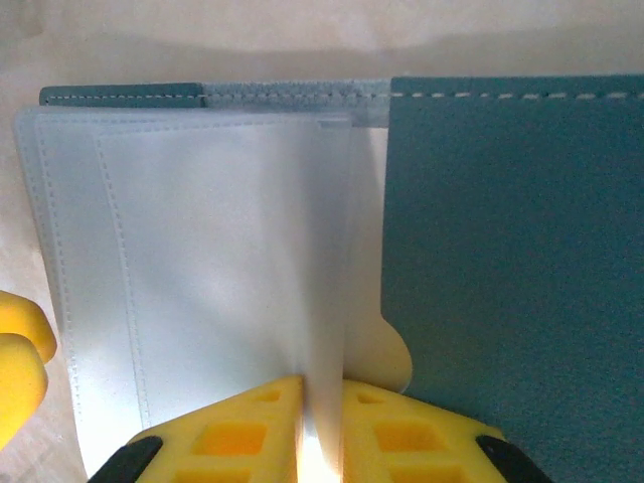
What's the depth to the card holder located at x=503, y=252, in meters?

0.063 m

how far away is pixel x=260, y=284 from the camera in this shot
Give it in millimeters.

87 mm

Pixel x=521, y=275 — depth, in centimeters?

6.3 cm

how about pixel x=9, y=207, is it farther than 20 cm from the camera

no

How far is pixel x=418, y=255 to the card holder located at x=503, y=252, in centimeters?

1.4 cm

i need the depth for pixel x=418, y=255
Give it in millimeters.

70 mm

